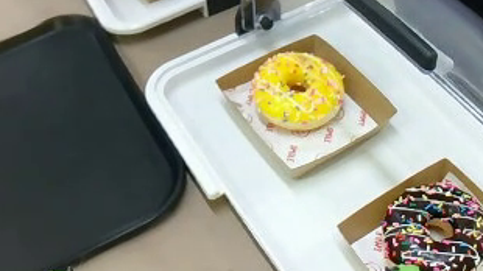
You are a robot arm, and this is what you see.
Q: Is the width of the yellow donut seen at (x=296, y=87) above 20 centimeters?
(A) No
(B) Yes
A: (A) No
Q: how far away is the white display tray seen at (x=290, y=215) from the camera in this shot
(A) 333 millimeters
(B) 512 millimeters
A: (B) 512 millimeters
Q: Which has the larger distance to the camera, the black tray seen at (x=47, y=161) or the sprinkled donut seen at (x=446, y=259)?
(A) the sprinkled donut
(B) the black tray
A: (B) the black tray
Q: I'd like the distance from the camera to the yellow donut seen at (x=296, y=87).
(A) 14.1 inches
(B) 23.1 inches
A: (B) 23.1 inches
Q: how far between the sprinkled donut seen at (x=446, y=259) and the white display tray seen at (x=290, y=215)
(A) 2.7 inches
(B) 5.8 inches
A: (B) 5.8 inches
